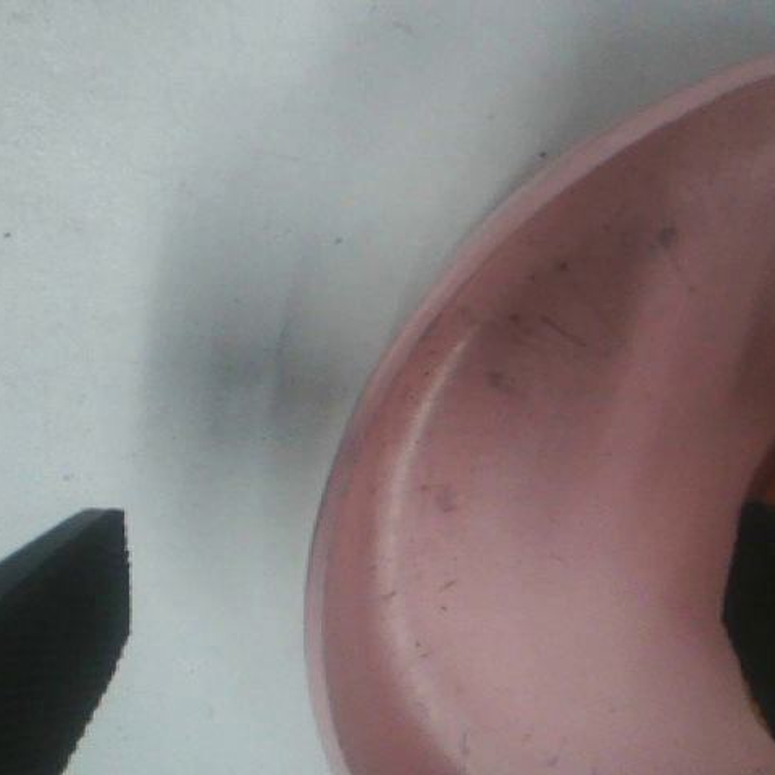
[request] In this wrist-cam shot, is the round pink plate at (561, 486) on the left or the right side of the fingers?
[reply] right
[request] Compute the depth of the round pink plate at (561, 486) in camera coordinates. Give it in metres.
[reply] 0.151 m
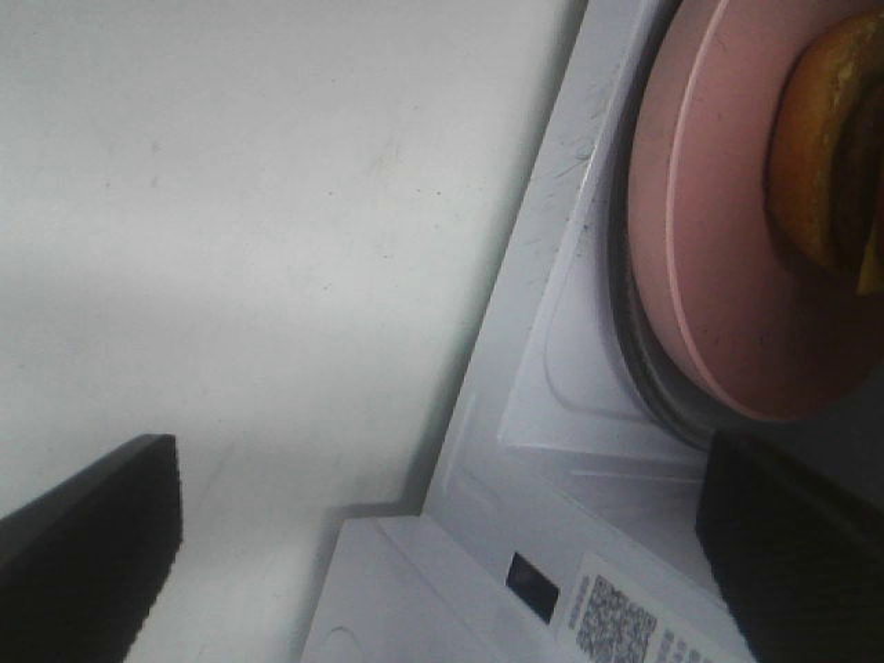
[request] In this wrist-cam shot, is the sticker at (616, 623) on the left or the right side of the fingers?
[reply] right
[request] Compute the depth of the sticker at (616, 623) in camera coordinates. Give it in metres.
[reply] 0.158 m
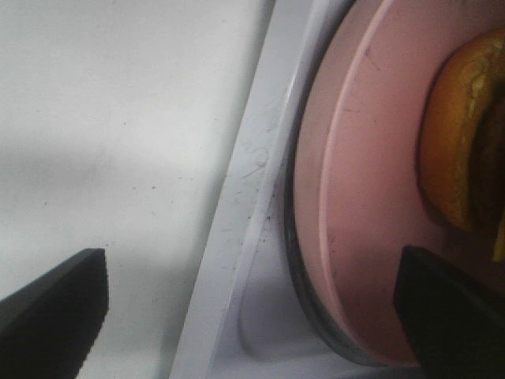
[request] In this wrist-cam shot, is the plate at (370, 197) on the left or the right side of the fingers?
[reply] right
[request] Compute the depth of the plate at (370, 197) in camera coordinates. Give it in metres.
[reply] 0.200 m
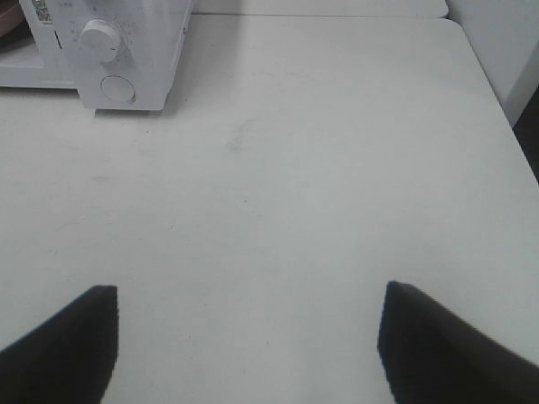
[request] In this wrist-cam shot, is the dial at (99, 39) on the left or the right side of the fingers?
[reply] left
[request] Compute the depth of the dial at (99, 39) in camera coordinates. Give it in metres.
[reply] 0.430 m
